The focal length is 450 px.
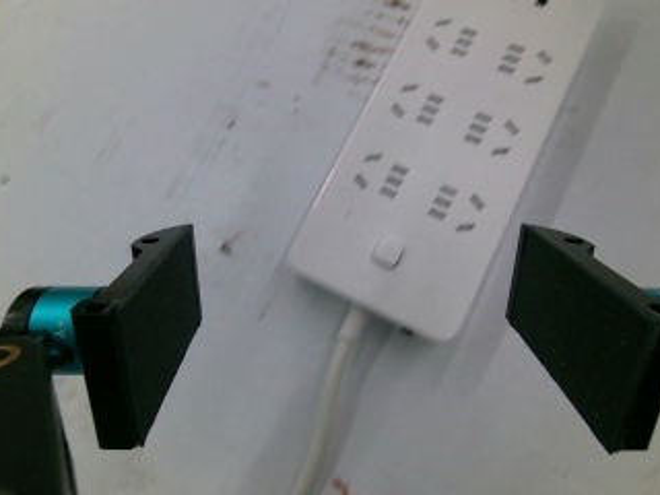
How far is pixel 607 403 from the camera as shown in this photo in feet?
0.26

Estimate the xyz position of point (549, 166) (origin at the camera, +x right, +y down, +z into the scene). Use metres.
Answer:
(0.117, -0.044, 0.242)

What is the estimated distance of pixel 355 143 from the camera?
22.5 cm

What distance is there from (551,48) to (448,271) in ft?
0.42

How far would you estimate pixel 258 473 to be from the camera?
0.720ft

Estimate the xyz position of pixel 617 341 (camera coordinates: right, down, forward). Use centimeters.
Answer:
(4.9, 1.6, 7.7)

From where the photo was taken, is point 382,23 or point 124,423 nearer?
point 124,423

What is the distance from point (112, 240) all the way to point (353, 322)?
14.9 cm

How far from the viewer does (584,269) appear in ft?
0.28

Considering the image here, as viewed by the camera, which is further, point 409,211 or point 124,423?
point 409,211

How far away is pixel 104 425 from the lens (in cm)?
7.6

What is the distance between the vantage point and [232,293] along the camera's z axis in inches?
9.53

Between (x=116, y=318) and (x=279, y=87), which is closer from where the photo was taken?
(x=116, y=318)

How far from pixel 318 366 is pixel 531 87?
17.5cm

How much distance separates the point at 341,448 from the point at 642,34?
0.916 ft

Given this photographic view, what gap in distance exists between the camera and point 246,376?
9.09 inches

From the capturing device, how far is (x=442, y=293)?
0.20m

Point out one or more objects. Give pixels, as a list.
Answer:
- white cord (324, 423)
